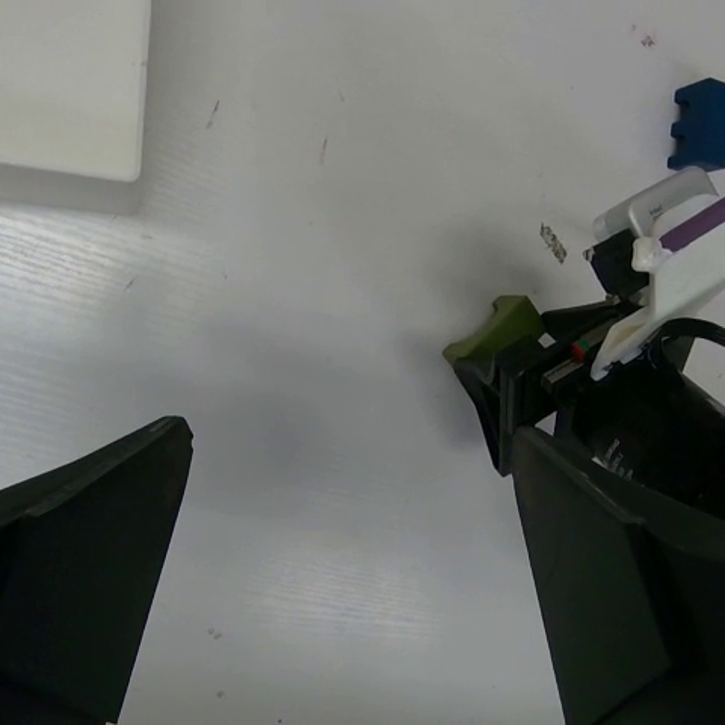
distance from fingertips to the blue block seen at <701, 132>: 41.1 cm
the white tray seen at <17, 97> lateral side vs the fingertips: left
the white tray seen at <17, 97> offset from the jaw tips along pointing direction: 20.1 cm
